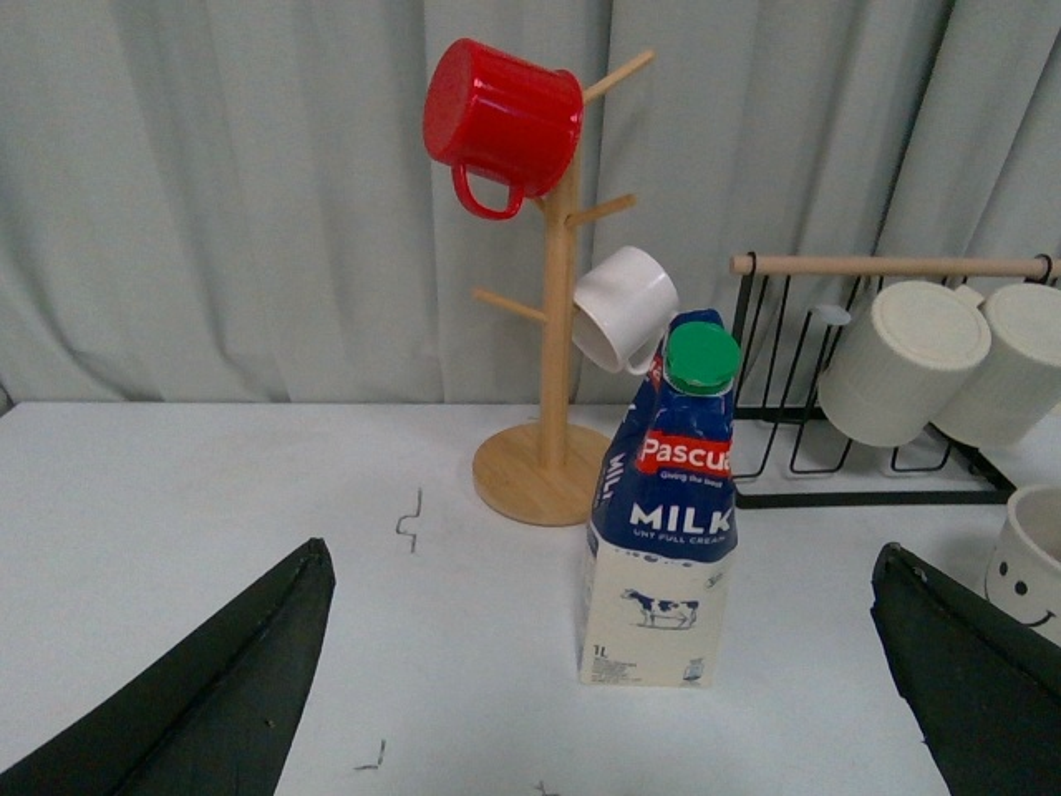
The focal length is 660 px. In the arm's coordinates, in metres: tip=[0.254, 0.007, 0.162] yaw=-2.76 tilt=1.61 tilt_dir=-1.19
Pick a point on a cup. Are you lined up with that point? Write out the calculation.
Cup: pixel (503, 116)
Spot straight below the gripper: below the picture
Gap right in the picture ≈ -0.024 m
Gap up in the picture ≈ 0.297 m
Picture right, in the arm's axes = (cos(yaw), sin(yaw)) = (cos(-2.76), sin(-2.76)) = (-0.928, -0.372)
Picture up, in the arm's axes = (-sin(yaw), cos(yaw)) = (0.372, -0.928)
Move = gap right * picture right + gap up * picture up = -0.024 * (-0.928, -0.372) + 0.297 * (0.372, -0.928) = (0.133, -0.267) m
New position = tip + move = (0.254, 0.007) + (0.133, -0.267) = (0.387, -0.260) m
Length of the move = sqrt(0.133^2 + (-0.267)^2) = 0.298 m
Lined up (within 0.02 m)? 0.298 >= 0.02, so no
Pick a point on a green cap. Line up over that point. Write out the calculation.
Green cap: pixel (702, 349)
Spot straight below the gripper: below the picture
Gap right in the picture ≈ 0.065 m
Gap up in the picture ≈ 0.175 m
Picture right, in the arm's axes = (cos(yaw), sin(yaw)) = (cos(-2.76), sin(-2.76)) = (-0.928, -0.372)
Picture up, in the arm's axes = (-sin(yaw), cos(yaw)) = (0.372, -0.928)
Move = gap right * picture right + gap up * picture up = 0.065 * (-0.928, -0.372) + 0.175 * (0.372, -0.928) = (0.005, -0.187) m
New position = tip + move = (0.254, 0.007) + (0.005, -0.187) = (0.259, -0.180) m
Length of the move = sqrt(0.005^2 + (-0.187)^2) = 0.187 m
Lined up already (within 0.02 m)? 0.187 >= 0.02, so no
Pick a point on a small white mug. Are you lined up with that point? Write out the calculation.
Small white mug: pixel (912, 349)
Spot straight below the gripper: below the picture
Gap right in the picture ≈ 0.235 m
Gap up in the picture ≈ 0.303 m
Picture right, in the arm's axes = (cos(yaw), sin(yaw)) = (cos(-2.76), sin(-2.76)) = (-0.928, -0.372)
Picture up, in the arm's axes = (-sin(yaw), cos(yaw)) = (0.372, -0.928)
Move = gap right * picture right + gap up * picture up = 0.235 * (-0.928, -0.372) + 0.303 * (0.372, -0.928) = (-0.105, -0.369) m
New position = tip + move = (0.254, 0.007) + (-0.105, -0.369) = (0.149, -0.362) m
Length of the move = sqrt((-0.105)^2 + (-0.369)^2) = 0.384 m
Lined up (within 0.02 m)? 0.384 >= 0.02, so no
